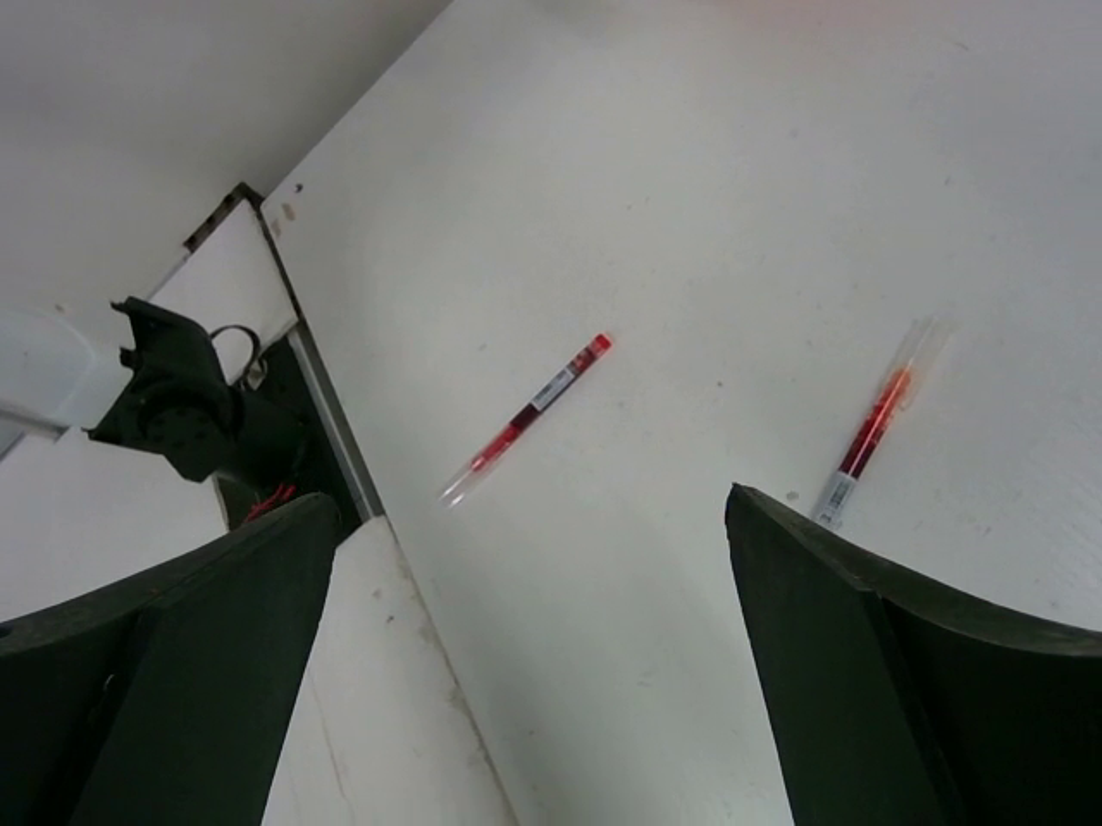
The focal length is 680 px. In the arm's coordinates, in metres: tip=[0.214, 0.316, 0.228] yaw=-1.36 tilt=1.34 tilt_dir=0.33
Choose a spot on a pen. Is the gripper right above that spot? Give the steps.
Pen: pixel (479, 465)
Going straight down, the gripper lands at: (757, 623)
Gap right in the image ≈ -0.153 m
Gap up in the image ≈ 0.105 m
Image right, in the arm's axes = (cos(yaw), sin(yaw)) = (cos(-1.36), sin(-1.36)) = (0.209, -0.978)
Image up, in the arm's axes = (-sin(yaw), cos(yaw)) = (0.978, 0.209)
Move = gap right × image right + gap up × image up = -0.153 × (0.209, -0.978) + 0.105 × (0.978, 0.209) = (0.071, 0.172) m
New position = tip + move = (0.214, 0.316) + (0.071, 0.172) = (0.285, 0.488) m
Distance to move = √(0.071² + 0.172²) = 0.186 m
Lined up (within 0.02 m)? 0.186 ≥ 0.02, so no
